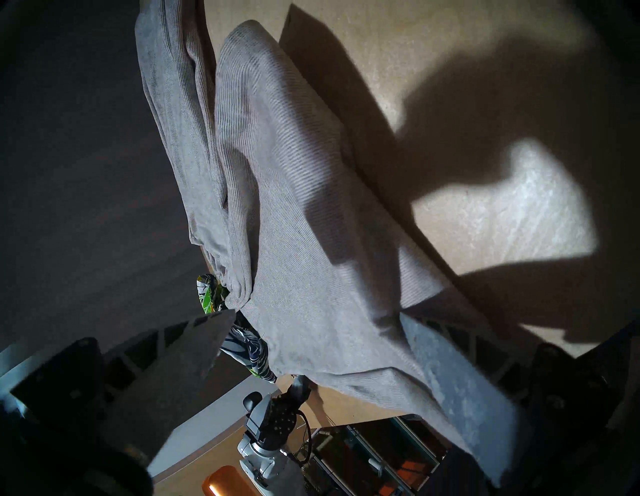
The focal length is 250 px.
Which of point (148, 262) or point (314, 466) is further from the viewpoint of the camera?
point (314, 466)

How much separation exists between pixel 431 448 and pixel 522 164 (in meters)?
2.256

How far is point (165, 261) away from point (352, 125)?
4.927 feet

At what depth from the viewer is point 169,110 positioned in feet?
0.928

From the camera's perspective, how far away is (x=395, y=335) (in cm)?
12.1

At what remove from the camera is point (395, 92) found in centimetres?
9.2

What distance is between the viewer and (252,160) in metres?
0.173

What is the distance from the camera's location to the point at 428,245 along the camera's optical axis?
0.115 metres

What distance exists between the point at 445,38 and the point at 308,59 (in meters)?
0.071

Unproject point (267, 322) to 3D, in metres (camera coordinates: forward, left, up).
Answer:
(0.391, 0.079, -0.123)

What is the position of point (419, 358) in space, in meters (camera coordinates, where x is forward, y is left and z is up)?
(0.094, -0.041, -0.045)

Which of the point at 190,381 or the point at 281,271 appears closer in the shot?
the point at 190,381

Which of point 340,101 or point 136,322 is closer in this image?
point 340,101

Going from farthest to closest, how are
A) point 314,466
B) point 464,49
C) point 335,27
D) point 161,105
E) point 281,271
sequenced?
point 314,466
point 161,105
point 281,271
point 335,27
point 464,49

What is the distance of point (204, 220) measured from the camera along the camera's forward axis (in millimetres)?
419

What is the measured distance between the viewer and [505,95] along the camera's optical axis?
64 mm

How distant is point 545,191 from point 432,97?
5.1 centimetres

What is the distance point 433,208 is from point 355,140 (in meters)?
0.050

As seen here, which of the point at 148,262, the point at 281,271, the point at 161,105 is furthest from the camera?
the point at 148,262

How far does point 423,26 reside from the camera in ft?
0.230

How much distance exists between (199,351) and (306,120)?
96mm

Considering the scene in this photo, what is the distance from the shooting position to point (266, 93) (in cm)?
9.8

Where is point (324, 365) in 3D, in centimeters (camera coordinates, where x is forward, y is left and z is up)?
(26.3, -0.9, -13.1)
